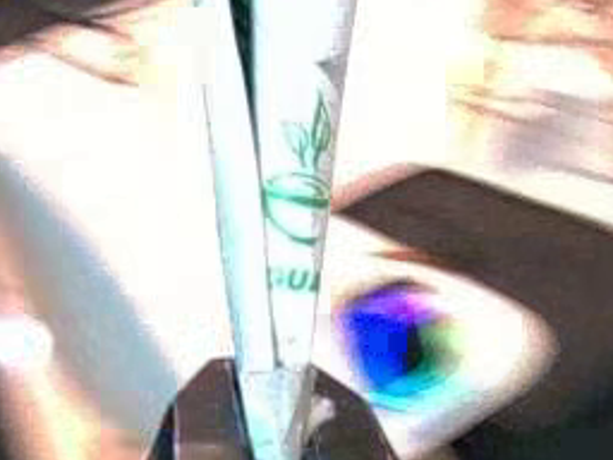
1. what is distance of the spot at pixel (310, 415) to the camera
It's about 8.4 cm away.
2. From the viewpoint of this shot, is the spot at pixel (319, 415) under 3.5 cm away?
No.
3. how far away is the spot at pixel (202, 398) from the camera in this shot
8.5 cm, roughly.
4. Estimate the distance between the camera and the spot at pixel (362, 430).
Approximately 8.6 cm.
